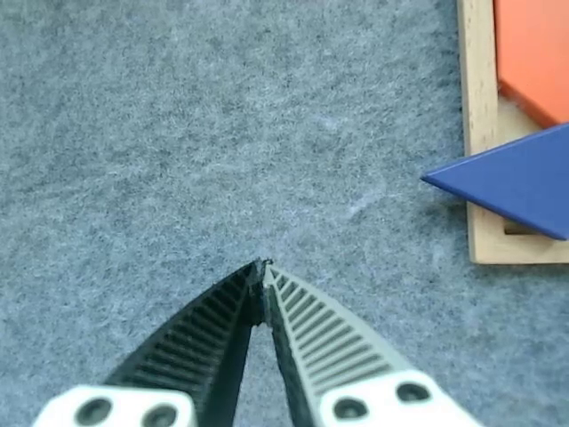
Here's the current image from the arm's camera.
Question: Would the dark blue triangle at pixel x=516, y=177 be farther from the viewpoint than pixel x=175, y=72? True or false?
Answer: false

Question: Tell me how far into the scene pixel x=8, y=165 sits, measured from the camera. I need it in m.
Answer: 0.187 m

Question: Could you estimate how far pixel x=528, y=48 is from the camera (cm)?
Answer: 13.3 cm

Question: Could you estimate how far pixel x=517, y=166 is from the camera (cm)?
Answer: 12.5 cm

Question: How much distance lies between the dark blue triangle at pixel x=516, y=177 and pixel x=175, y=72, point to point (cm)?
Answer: 13.5 cm

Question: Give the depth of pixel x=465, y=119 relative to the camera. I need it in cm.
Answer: 14.1 cm

